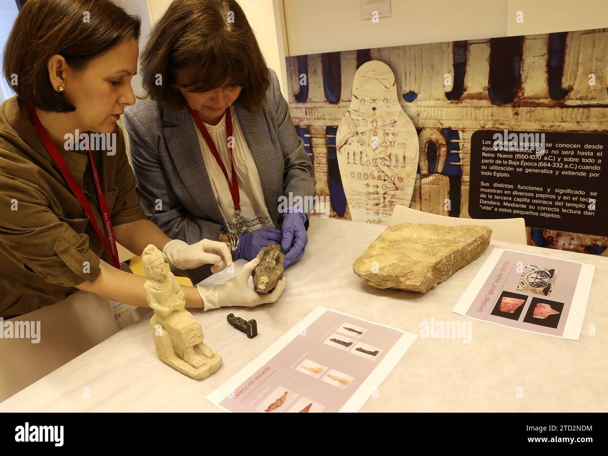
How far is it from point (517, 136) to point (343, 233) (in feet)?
3.98

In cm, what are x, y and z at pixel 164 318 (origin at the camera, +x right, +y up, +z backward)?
(-37, -24, -118)

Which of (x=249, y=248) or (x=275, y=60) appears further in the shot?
(x=275, y=60)

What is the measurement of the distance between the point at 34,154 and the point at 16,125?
91 millimetres

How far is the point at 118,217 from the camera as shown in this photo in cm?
166

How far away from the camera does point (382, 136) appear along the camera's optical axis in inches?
112

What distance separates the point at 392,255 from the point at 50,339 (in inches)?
45.9

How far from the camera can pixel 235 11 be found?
1.54 metres

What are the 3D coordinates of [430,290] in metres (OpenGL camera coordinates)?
(0.41, -0.20, -1.43)

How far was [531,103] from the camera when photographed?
231 centimetres

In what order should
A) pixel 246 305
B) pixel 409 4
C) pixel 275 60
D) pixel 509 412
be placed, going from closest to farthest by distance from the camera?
pixel 509 412, pixel 246 305, pixel 409 4, pixel 275 60

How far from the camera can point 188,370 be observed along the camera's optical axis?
1130mm

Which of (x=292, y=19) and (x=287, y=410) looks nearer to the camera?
(x=287, y=410)

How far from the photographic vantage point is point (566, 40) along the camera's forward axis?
7.02 ft

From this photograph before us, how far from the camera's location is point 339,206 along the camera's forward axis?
3205 millimetres

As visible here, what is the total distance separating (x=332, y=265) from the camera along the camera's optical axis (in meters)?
1.65

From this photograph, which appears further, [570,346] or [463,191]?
[463,191]

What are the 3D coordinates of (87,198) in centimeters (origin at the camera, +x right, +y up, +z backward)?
(-73, 10, -150)

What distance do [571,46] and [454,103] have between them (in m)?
0.60

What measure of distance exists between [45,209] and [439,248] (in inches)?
47.8

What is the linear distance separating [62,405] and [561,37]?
2516mm

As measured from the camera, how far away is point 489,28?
2.33 metres

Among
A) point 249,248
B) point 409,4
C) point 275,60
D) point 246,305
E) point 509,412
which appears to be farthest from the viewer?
point 275,60
